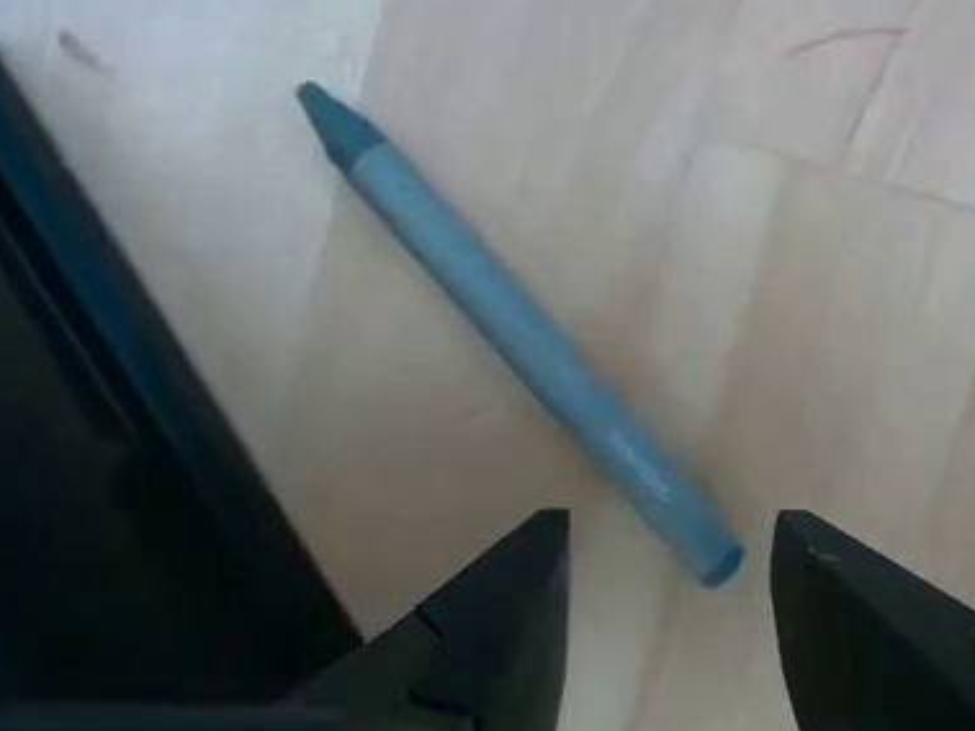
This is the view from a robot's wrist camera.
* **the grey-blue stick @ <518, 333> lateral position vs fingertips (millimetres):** left 22
